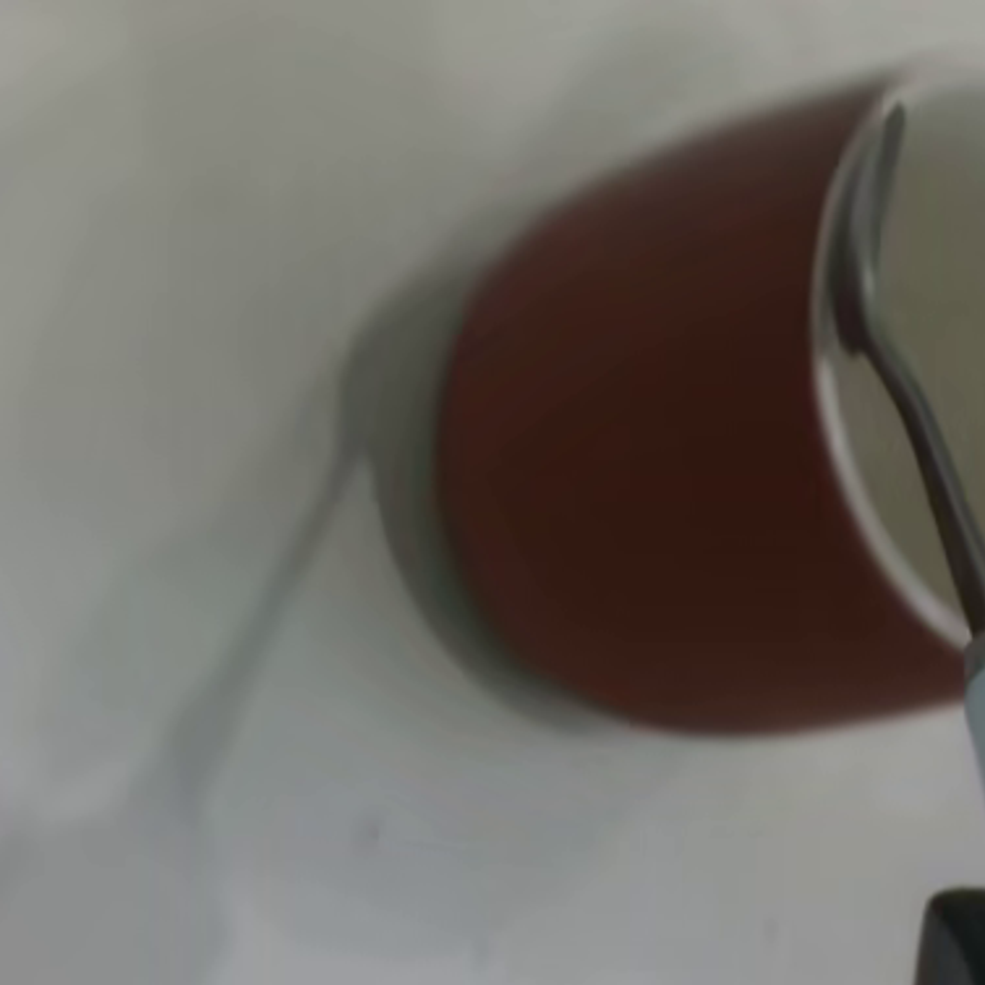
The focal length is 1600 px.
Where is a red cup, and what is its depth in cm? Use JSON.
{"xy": [685, 534], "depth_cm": 21.6}
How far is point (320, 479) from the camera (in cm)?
25.9
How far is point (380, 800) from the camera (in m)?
0.261
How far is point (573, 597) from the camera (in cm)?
23.9
